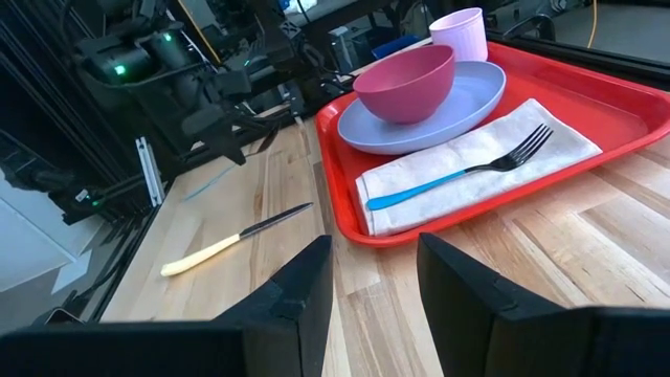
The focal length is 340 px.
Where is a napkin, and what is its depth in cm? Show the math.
Position in the image: (473, 150)
Edge pixels: (362, 210), (566, 125)
Apparent size = √((566 - 362)² + (210 - 125)²) = 221 px
True size ≈ 23.1 cm
Depth = focal length × true size / apparent size = 340 × 23.1 / 221 = 35.5 cm
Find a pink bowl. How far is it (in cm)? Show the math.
Position in the image: (403, 87)
Edge pixels: (362, 103), (453, 72)
Apparent size = √((453 - 362)² + (103 - 72)²) = 96 px
True size ≈ 12.7 cm
Depth = focal length × true size / apparent size = 340 × 12.7 / 96 = 45.0 cm
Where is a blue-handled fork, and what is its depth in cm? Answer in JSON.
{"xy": [515, 158], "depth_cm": 35.3}
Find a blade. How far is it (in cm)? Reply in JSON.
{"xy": [296, 209], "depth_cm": 46.1}
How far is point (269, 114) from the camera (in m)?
0.796
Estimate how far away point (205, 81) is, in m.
0.472
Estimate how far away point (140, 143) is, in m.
0.701
